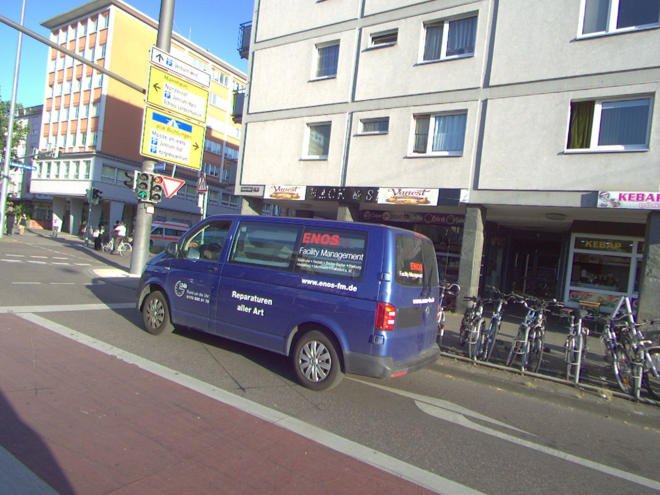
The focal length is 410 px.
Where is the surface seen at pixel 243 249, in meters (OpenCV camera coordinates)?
(-1.25, 0.04, 5.96)

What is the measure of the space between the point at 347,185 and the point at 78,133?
40.9 meters

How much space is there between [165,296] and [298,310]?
100 inches

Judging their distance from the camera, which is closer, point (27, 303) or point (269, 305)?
point (269, 305)

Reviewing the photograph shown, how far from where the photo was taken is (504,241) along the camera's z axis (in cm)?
1581

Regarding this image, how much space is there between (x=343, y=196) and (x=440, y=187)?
3.45 m

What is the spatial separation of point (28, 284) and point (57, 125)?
45.9 meters

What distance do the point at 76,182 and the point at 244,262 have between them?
44.8 metres

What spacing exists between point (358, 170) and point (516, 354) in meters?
8.18

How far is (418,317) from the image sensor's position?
4727 millimetres

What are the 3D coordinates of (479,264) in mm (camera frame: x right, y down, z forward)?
(4460, 489, 11902)

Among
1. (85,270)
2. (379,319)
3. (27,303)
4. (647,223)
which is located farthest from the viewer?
(85,270)

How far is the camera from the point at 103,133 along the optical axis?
4137cm

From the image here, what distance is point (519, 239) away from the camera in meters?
16.4

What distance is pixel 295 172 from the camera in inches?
596

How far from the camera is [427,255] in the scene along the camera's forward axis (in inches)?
204

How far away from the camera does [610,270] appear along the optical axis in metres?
15.8

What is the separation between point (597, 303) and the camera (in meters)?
11.7

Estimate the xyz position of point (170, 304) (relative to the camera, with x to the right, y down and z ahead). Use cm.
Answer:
(-232, 80, 602)

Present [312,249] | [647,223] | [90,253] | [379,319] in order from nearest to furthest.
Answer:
[379,319] → [312,249] → [647,223] → [90,253]

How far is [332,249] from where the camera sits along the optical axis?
4855 millimetres

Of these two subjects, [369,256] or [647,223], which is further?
[647,223]

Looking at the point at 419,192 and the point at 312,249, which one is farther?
the point at 419,192
